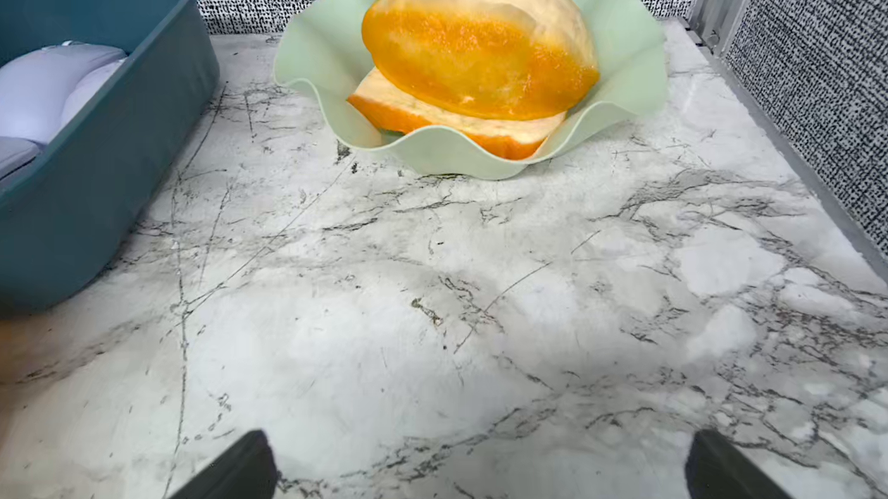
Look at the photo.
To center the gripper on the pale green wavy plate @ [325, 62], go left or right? Left, judging by the image.
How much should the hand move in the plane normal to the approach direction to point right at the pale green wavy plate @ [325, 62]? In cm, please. Go 9.9 centimetres left and 5.3 centimetres up.
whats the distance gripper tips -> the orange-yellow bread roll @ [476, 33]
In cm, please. Estimated at 19.0 centimetres.
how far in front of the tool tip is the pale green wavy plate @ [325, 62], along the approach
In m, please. That'd be 0.205 metres.
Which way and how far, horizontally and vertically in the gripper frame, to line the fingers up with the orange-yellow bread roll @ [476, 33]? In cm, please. It's 0.7 centimetres left and 7.0 centimetres up.
